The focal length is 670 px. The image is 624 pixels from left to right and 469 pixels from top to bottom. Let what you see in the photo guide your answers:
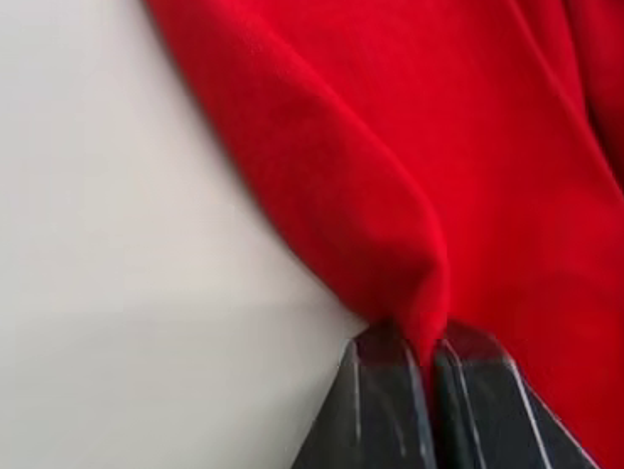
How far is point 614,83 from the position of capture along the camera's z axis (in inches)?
5.24

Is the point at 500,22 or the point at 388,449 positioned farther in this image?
the point at 500,22

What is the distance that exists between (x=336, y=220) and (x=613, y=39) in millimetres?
83

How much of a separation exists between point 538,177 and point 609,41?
41 millimetres

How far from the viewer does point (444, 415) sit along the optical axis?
2.67 inches

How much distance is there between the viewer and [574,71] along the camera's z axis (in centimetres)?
13.3

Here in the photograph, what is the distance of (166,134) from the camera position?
0.103 metres

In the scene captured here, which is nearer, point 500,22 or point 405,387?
point 405,387

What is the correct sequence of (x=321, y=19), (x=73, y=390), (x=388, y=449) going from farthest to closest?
(x=321, y=19) > (x=73, y=390) > (x=388, y=449)

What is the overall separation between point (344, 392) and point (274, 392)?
22 millimetres

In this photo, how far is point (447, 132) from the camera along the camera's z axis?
0.389 ft

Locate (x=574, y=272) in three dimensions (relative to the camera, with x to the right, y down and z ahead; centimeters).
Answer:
(4.3, 0.6, 10.7)

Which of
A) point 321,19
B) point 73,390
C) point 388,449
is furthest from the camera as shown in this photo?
point 321,19

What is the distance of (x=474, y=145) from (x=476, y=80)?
0.051 feet

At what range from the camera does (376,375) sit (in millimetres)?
71

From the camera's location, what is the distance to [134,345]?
92 millimetres

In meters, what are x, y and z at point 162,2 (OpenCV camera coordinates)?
(-0.022, -0.035, 0.104)

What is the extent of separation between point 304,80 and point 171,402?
51 mm

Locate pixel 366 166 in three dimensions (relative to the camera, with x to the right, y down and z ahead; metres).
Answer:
(0.008, -0.010, 0.098)

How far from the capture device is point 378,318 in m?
0.092

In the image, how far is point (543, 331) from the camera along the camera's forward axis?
0.101 meters

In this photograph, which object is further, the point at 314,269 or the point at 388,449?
the point at 314,269
